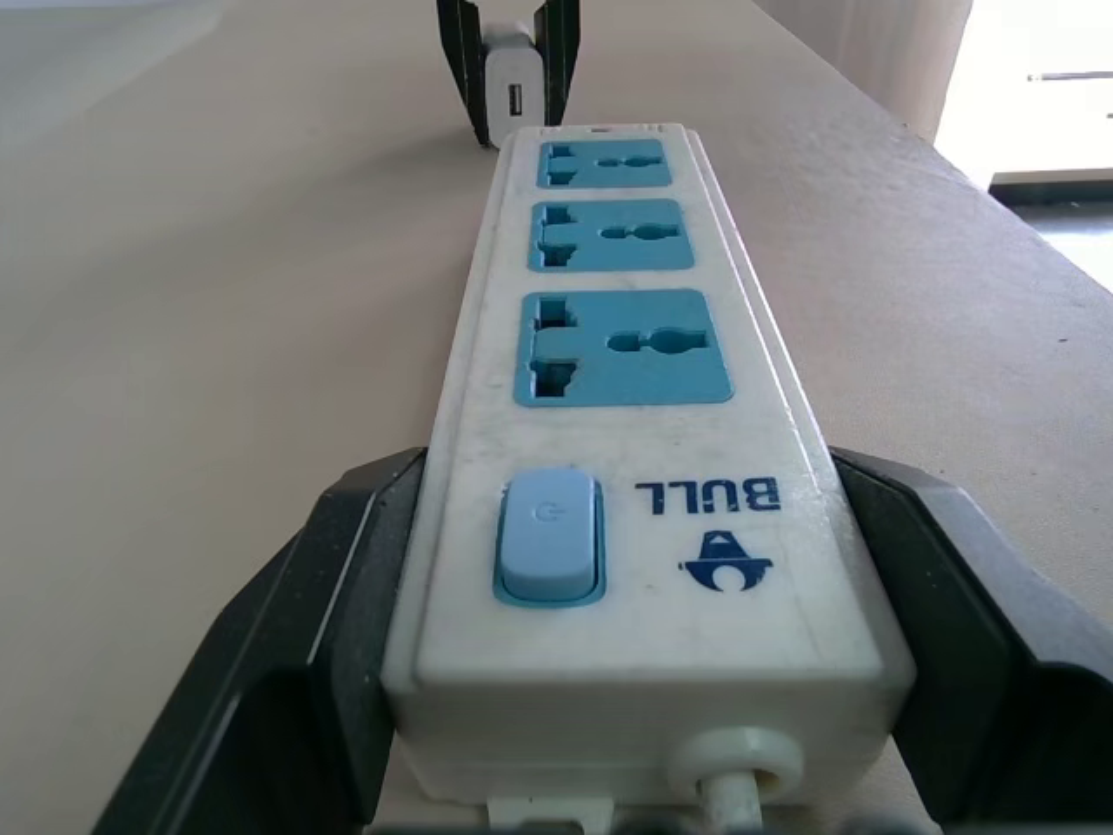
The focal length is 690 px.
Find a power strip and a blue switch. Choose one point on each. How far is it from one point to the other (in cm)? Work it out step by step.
Power strip: at (644, 616), depth: about 7.2 cm
Blue switch: at (550, 526), depth: about 7.8 cm
Difference in the image plane: about 1.3 cm
Depth difference = 7.8 - 7.2 = 0.6 cm
Total distance = sqrt(difference in the image plane^2 + depth difference^2) = sqrt(1.3^2 + 0.6^2) = 1.4 cm
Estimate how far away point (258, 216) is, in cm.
22.1
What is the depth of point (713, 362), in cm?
10.8
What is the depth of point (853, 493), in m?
0.086
